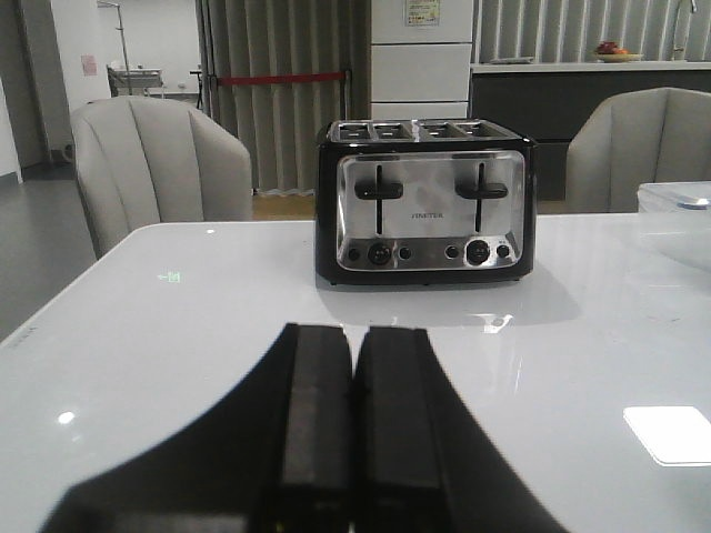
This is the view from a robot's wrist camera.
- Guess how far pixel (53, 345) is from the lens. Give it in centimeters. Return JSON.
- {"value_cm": 54.3}
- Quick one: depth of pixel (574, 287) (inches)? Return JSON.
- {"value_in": 25.9}
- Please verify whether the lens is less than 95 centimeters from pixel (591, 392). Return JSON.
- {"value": true}
